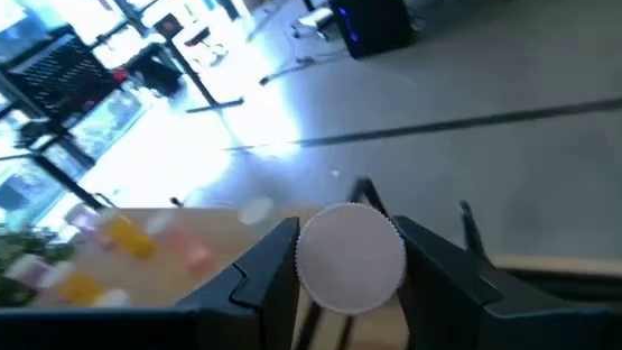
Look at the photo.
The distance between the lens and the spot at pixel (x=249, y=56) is 3.99 m.
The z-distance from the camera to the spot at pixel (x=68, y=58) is 2.08 m.
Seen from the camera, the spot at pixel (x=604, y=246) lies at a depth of 1.11 m.
